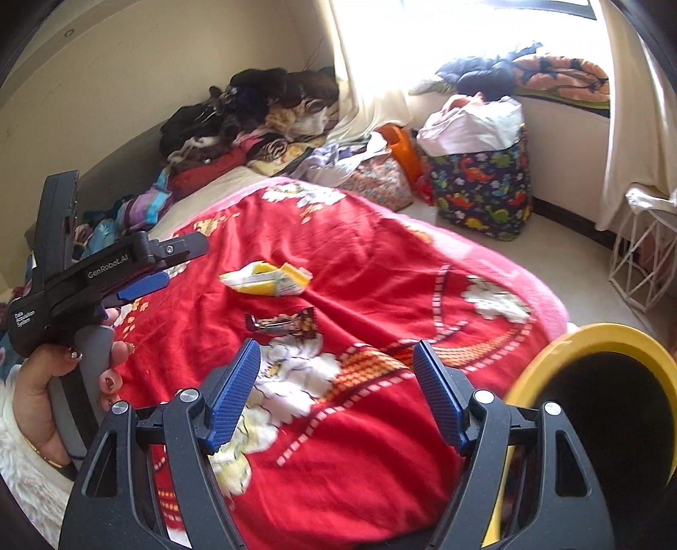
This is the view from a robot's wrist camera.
the surface at (331,197) to the bed near (381,423) dist = 0.42 m
distant one of the surface at (491,335), the bed near (381,423) = The surface at (491,335)
front-most of the surface at (379,482), the surface at (279,154) = The surface at (379,482)
the surface at (323,271) range from camera = 0.32 m
measured depth of the surface at (331,197) = 0.49 m
direct distance the surface at (537,246)–the surface at (323,271) = 1.12 m
